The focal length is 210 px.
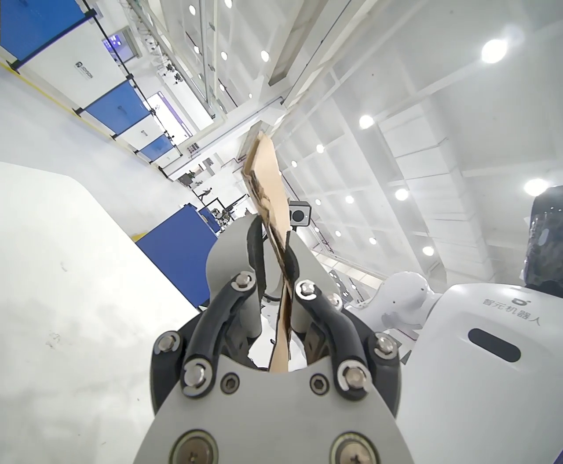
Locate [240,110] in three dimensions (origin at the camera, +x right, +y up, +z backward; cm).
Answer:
(-84.9, 322.2, -527.3)

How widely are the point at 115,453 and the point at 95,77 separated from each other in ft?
14.569

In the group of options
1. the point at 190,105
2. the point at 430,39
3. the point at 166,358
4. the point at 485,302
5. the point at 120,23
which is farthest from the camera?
the point at 190,105

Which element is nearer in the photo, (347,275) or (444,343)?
(444,343)

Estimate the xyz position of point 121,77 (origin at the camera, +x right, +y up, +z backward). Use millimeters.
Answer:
(-2438, 2549, -3145)

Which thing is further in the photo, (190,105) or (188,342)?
(190,105)

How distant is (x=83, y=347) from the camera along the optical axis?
272 mm

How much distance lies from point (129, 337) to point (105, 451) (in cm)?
18.2

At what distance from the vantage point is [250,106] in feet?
17.252

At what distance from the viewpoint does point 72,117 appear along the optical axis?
9.353 feet

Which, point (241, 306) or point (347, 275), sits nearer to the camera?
point (241, 306)

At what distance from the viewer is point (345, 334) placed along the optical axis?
0.233ft

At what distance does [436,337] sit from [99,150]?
4314mm

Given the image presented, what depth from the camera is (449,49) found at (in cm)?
212.5

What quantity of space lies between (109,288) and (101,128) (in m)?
4.826

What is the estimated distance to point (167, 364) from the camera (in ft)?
0.218

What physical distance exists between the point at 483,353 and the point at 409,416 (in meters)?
0.145

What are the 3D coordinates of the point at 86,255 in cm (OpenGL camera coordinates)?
(-37.2, -3.5, -40.1)

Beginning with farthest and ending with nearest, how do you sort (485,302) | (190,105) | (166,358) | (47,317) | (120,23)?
(190,105), (120,23), (485,302), (47,317), (166,358)

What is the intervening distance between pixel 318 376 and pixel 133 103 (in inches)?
202.10

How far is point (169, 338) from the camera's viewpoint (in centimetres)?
7.3

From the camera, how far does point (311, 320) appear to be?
81 millimetres

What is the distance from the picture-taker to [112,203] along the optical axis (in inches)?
95.39
